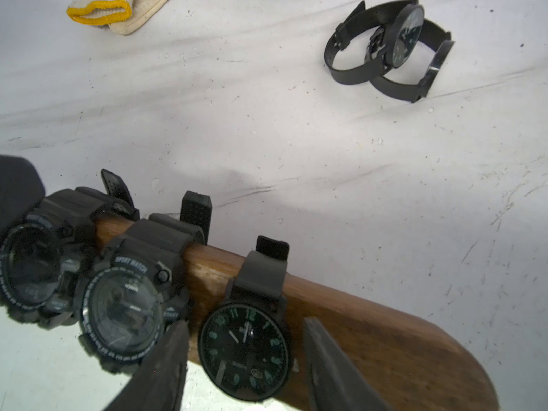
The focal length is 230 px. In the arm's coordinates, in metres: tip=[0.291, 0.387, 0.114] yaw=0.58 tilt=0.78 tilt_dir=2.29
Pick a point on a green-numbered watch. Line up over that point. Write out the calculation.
Green-numbered watch: pixel (246, 348)
Where the gripper would land: (244, 332)
Error right in the image ~ 0.001 m
Error up in the image ~ -0.006 m
Image right, in the arm's axes = (cos(yaw), sin(yaw)) = (cos(0.58), sin(0.58)) = (0.836, 0.548)
Image up, in the arm's axes = (-sin(yaw), cos(yaw)) = (-0.548, 0.836)
Move = error right * image right + error up * image up = 0.001 * (0.836, 0.548) + (-0.006) * (-0.548, 0.836) = (0.004, -0.004) m
Goal = tip + move = (0.291, 0.387) + (0.004, -0.004) = (0.295, 0.383) m
Distance to move = sqrt(0.004**2 + (-0.004)**2) = 0.006 m
Lined up to begin with (within 0.02 m)? 0.006 < 0.02, so yes
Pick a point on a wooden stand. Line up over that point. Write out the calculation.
Wooden stand: pixel (362, 331)
Where the gripper would land: (244, 332)
Error right in the image ~ 0.048 m
Error up in the image ~ 0.001 m
Image right, in the arm's axes = (cos(yaw), sin(yaw)) = (cos(0.58), sin(0.58)) = (0.836, 0.548)
Image up, in the arm's axes = (-sin(yaw), cos(yaw)) = (-0.548, 0.836)
Move = error right * image right + error up * image up = 0.048 * (0.836, 0.548) + 0.001 * (-0.548, 0.836) = (0.040, 0.027) m
Goal = tip + move = (0.291, 0.387) + (0.040, 0.027) = (0.331, 0.414) m
Distance to move = sqrt(0.040**2 + 0.027**2) = 0.048 m
Lined up to begin with (within 0.02 m)? 0.048 >= 0.02, so no
